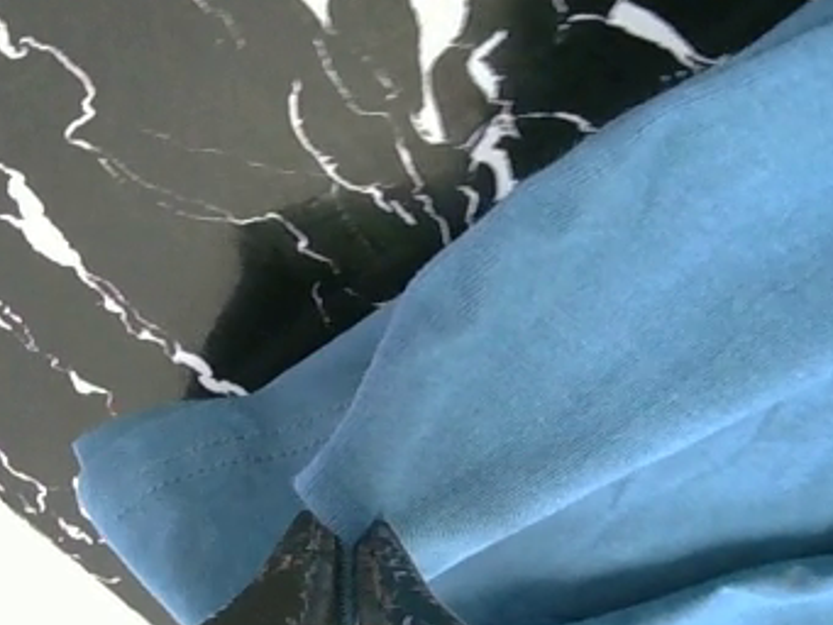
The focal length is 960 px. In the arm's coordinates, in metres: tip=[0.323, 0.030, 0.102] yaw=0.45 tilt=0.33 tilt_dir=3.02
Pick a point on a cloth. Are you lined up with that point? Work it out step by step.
Cloth: at (787, 447)
Where the gripper would land: (387, 445)
Offset right in the picture ≈ 0.080 m
Offset up in the picture ≈ -0.037 m
Picture right, in the arm's axes = (cos(yaw), sin(yaw)) = (cos(0.45), sin(0.45)) = (0.900, 0.435)
Picture up, in the arm's axes = (-sin(yaw), cos(yaw)) = (-0.435, 0.900)
Move = offset right * picture right + offset up * picture up = 0.080 * (0.900, 0.435) + (-0.037) * (-0.435, 0.900) = (0.088, 0.002) m
New position = tip + move = (0.323, 0.030) + (0.088, 0.002) = (0.411, 0.032) m
Length of the move = sqrt(0.088^2 + 0.002^2) = 0.088 m
Lined up (within 0.02 m)? 0.088 >= 0.02, so no
